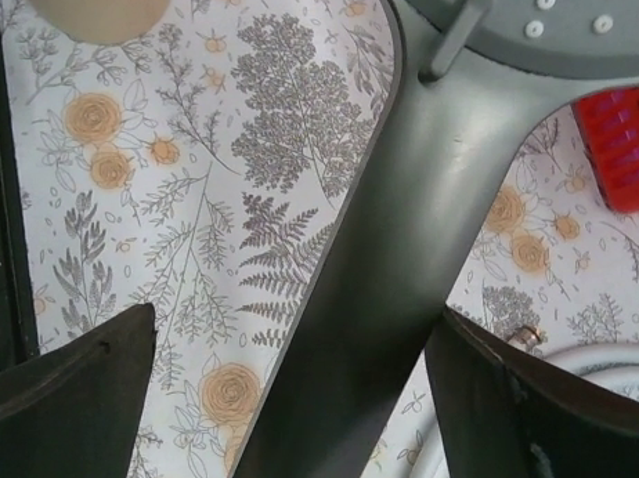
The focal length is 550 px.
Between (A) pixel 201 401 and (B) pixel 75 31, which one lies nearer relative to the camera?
(A) pixel 201 401

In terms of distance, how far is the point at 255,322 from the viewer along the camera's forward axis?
1.192 ft

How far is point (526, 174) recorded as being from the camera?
42.4 centimetres

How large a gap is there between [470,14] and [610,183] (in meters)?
0.356

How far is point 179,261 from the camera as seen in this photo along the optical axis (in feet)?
1.195

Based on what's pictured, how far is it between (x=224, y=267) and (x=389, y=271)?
25.7cm

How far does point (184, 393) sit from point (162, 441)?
0.032 meters

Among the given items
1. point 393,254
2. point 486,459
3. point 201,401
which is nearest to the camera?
point 486,459

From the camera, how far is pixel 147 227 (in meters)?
0.366

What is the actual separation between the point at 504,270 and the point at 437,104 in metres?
0.310

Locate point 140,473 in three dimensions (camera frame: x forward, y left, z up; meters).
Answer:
(0.330, 0.111, -0.146)

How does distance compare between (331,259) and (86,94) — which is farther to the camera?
(86,94)

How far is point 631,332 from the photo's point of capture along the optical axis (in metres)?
0.408

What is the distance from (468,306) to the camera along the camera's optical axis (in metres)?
0.391

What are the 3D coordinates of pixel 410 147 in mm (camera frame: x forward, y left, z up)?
(119, -20, 20)

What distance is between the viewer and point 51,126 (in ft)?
1.217

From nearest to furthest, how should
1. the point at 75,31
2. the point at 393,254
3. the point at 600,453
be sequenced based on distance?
the point at 600,453 < the point at 393,254 < the point at 75,31

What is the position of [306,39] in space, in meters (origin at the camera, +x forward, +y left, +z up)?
(0.420, 0.010, 0.154)

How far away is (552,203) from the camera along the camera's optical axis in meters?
0.422

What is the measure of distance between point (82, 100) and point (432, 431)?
1.097 ft

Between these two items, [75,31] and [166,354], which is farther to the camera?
[75,31]

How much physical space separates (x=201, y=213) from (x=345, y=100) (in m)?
0.139

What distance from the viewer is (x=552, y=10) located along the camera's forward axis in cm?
10.8
